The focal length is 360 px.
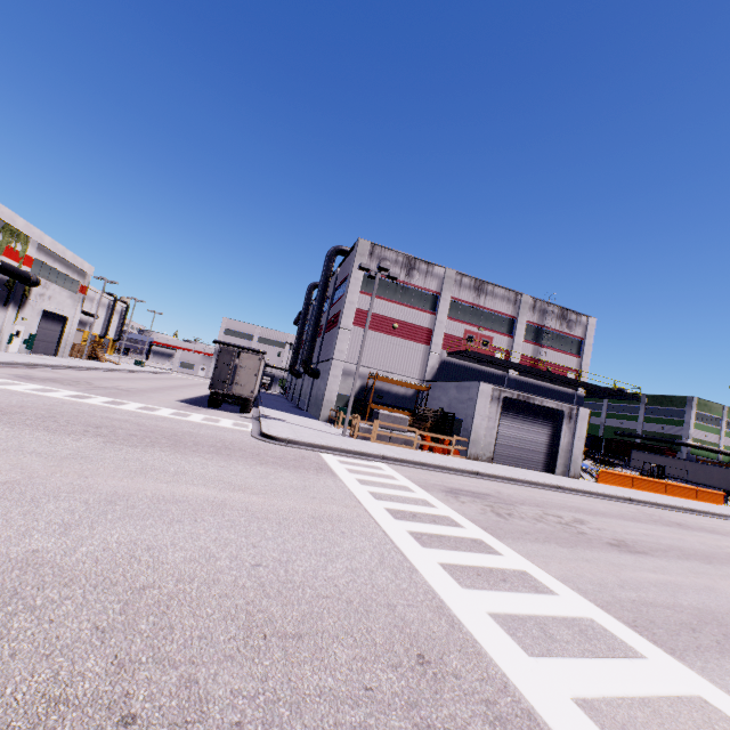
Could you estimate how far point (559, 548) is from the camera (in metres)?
8.74

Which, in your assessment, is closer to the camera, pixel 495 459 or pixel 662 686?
pixel 662 686

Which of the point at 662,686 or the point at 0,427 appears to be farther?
the point at 0,427

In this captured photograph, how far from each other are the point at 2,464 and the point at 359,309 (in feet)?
80.5

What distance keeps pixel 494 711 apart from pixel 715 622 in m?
5.91

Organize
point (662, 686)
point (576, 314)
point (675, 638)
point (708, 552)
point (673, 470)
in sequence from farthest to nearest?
point (673, 470) > point (576, 314) > point (708, 552) > point (675, 638) > point (662, 686)

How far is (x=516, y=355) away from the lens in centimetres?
3331

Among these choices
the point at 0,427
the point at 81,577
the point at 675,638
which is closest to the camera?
the point at 81,577

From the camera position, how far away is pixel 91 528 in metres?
4.96

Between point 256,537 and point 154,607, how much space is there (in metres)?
2.15

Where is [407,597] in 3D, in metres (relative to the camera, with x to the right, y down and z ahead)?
(0.58, 3.14, 4.93)

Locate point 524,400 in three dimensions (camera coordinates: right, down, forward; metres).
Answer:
(10.49, 2.37, 24.06)

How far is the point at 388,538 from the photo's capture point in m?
6.95

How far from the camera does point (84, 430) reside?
10367mm

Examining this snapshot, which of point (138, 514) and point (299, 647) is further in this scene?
point (138, 514)

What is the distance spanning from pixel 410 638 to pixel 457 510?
6.70m

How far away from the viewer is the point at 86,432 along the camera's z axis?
10.1 m

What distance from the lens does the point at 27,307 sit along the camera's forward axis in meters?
33.4

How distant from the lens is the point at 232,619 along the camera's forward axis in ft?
12.2

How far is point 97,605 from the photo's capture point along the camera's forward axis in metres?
3.53

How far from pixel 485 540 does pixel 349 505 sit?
3130 mm

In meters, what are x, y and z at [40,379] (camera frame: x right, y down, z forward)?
(-17.42, 0.77, 19.59)

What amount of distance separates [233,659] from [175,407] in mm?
18761
